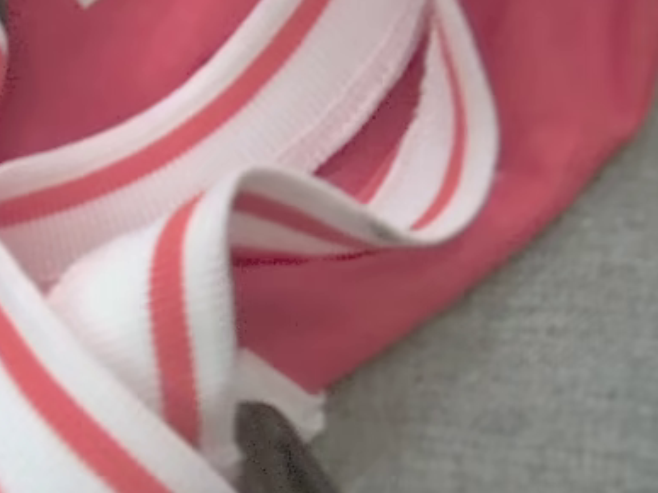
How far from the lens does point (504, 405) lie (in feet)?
0.349

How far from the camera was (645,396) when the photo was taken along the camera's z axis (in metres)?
0.106

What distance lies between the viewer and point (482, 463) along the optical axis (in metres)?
0.103

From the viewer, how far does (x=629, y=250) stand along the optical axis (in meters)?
0.118

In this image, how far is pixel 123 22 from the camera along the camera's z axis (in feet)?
0.430

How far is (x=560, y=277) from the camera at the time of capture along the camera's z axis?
4.55 inches

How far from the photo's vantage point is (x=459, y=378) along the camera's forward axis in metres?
0.109

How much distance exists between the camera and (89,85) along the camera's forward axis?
0.128m
